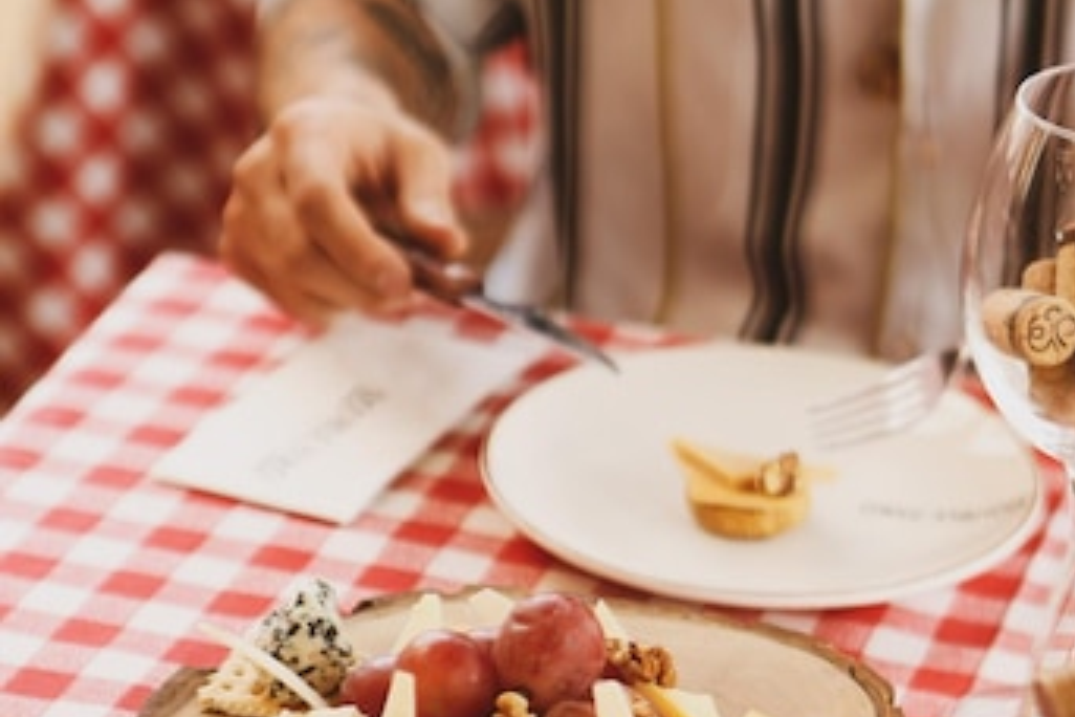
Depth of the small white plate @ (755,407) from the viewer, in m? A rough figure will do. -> approx. 1.5 meters
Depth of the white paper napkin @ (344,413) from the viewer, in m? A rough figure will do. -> approx. 1.4 meters
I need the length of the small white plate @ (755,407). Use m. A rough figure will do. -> approx. 0.2 meters
